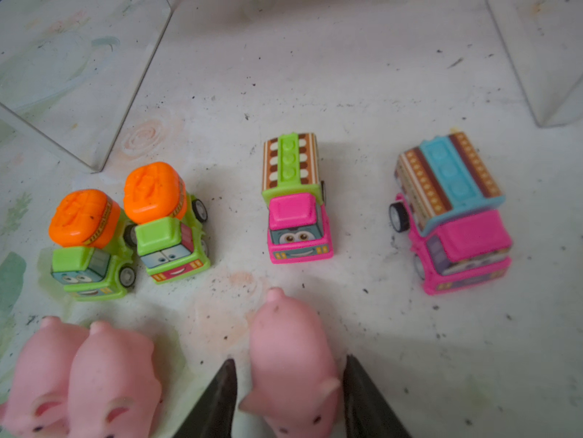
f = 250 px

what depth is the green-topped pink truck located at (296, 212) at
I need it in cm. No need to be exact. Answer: 10 cm
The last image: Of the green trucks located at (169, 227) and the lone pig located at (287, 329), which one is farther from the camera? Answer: the green trucks
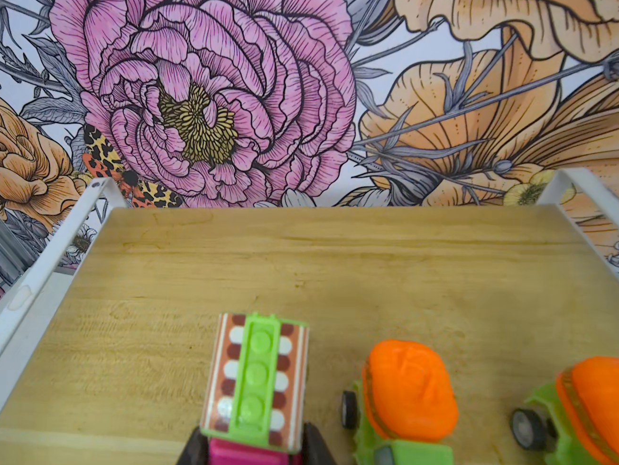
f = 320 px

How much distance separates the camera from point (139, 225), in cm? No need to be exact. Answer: 20 cm
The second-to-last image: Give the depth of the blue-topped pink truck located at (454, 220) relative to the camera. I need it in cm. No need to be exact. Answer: 8 cm
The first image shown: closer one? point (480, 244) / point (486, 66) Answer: point (480, 244)
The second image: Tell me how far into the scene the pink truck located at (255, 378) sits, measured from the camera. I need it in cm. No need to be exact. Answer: 8 cm
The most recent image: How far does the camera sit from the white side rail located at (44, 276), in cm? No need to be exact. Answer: 14 cm
